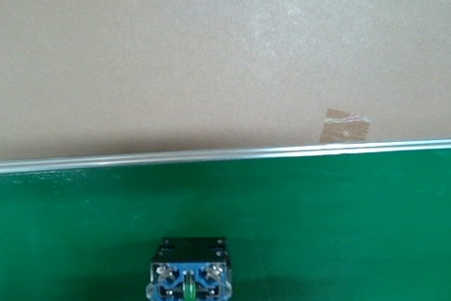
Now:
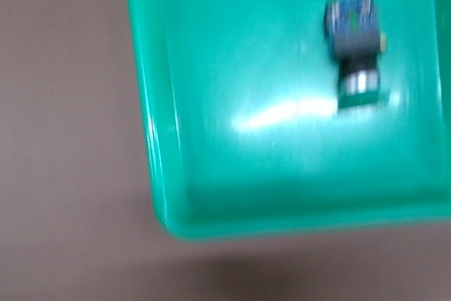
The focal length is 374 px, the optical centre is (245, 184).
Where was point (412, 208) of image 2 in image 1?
out of view
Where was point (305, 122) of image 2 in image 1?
out of view
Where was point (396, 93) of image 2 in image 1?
out of view
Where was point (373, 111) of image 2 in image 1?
out of view
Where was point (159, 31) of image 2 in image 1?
out of view
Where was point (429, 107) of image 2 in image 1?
out of view
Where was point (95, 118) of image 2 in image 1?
out of view
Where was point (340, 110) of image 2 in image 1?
out of view
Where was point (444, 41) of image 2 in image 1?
out of view
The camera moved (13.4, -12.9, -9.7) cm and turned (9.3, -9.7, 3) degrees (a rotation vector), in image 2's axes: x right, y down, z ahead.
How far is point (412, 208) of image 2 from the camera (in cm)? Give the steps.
Match in image 1: out of view, so can't triangulate
Estimated depth ≈ 27.7 cm
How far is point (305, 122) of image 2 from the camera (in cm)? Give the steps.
Match in image 1: out of view, so can't triangulate
Estimated depth ≈ 30.0 cm
